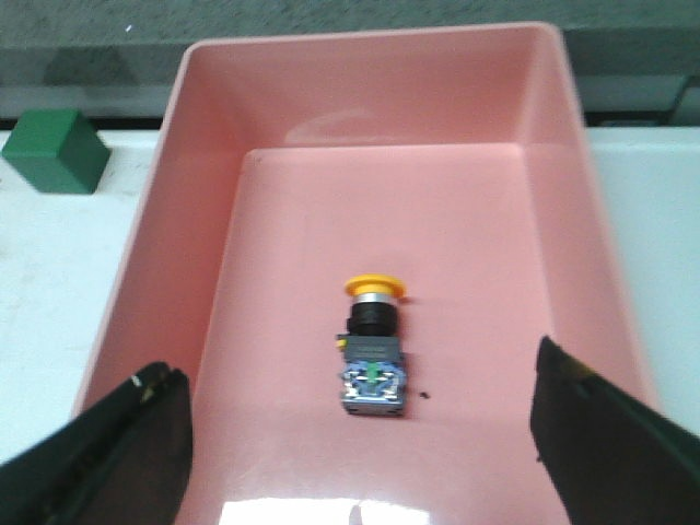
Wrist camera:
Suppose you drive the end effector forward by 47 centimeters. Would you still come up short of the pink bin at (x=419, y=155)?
no
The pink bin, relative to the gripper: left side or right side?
Right!
